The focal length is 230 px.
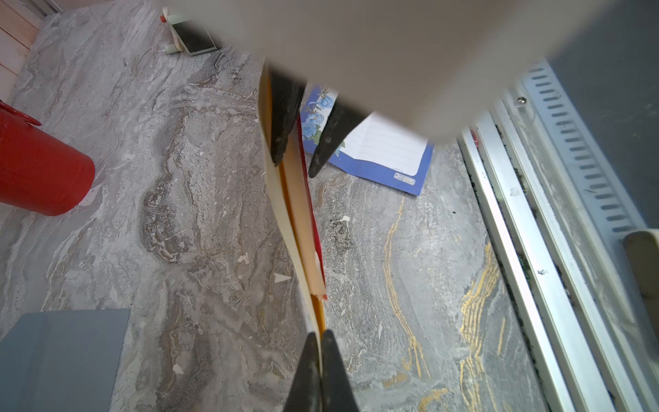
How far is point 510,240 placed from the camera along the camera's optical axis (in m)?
0.23

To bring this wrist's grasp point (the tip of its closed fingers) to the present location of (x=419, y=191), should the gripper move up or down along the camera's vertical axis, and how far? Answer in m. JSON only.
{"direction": "up", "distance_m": 0.070}

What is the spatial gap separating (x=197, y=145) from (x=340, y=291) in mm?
259

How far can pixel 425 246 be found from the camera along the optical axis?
238 millimetres

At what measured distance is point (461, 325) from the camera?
21.2 cm

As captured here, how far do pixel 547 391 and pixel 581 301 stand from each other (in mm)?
81

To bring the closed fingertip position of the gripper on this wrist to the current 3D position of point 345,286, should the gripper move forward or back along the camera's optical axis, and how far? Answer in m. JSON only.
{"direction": "forward", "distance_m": 0.139}

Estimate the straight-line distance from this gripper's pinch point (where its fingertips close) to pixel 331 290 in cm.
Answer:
14.2

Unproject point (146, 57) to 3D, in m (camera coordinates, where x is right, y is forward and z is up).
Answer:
(-0.295, 0.385, 0.239)

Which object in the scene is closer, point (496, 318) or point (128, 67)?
point (496, 318)

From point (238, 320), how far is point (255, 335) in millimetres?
23

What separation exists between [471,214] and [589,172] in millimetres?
126

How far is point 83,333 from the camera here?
0.25 metres

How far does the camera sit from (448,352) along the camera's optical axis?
0.21 m

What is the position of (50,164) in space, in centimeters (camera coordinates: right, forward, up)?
(-32.1, 27.1, 5.1)

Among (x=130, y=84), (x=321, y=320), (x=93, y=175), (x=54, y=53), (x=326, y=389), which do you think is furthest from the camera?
(x=54, y=53)

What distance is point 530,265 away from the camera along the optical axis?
220mm

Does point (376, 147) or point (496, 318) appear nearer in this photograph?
point (496, 318)

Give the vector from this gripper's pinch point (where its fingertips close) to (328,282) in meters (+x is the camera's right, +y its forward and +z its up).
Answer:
(0.005, 0.143, -0.019)

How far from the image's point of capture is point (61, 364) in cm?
24.2

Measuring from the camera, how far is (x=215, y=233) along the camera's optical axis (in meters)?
0.27

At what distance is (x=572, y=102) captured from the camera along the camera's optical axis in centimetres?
26.7

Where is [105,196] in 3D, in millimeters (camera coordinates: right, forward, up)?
(-288, 304, 17)

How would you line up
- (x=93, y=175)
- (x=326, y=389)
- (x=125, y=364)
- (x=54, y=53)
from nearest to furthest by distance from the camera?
(x=326, y=389)
(x=125, y=364)
(x=93, y=175)
(x=54, y=53)

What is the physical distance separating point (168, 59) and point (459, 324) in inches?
20.79

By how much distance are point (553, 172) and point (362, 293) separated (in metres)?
0.23

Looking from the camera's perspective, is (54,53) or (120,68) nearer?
(120,68)
